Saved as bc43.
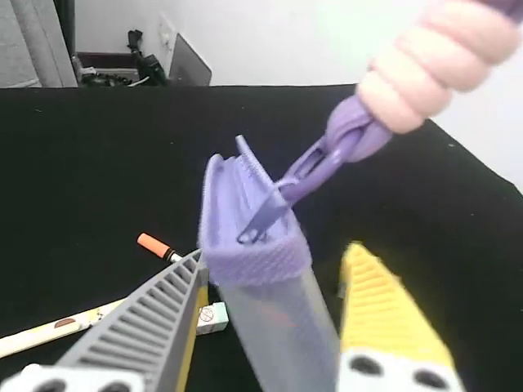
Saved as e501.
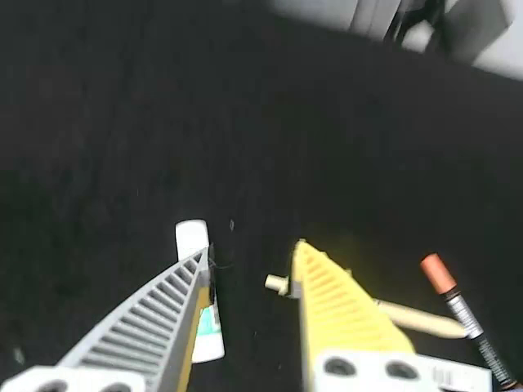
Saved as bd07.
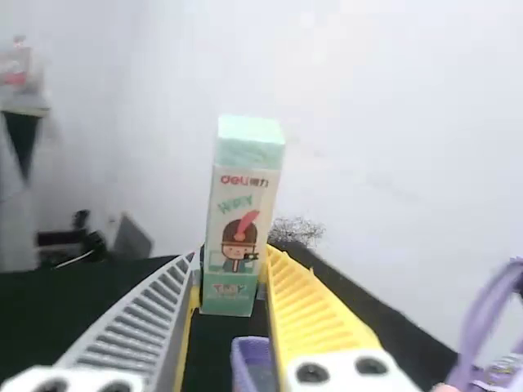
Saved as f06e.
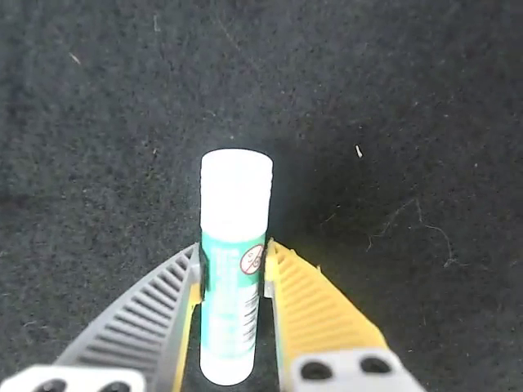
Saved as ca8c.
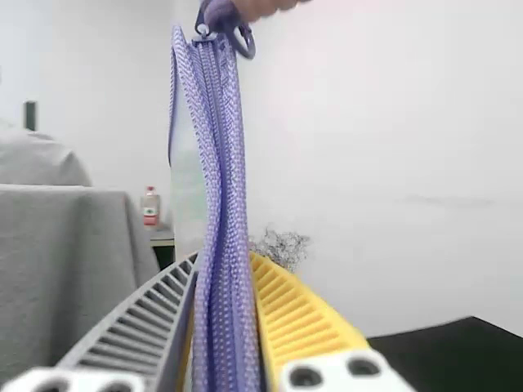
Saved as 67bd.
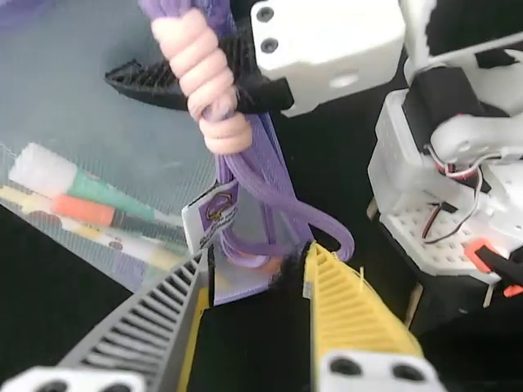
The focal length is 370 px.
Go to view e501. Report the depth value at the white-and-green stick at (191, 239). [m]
Approximately 0.245 metres.
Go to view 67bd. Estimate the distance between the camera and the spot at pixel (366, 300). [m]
Approximately 0.100 metres.
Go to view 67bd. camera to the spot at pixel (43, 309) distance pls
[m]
Approximately 0.307 metres.
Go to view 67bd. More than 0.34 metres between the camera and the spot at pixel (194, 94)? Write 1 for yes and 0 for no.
0
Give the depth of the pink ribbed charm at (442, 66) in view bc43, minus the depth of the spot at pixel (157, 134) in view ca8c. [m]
-1.855 metres.
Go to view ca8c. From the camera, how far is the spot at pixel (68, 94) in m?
Approximately 1.756 metres.
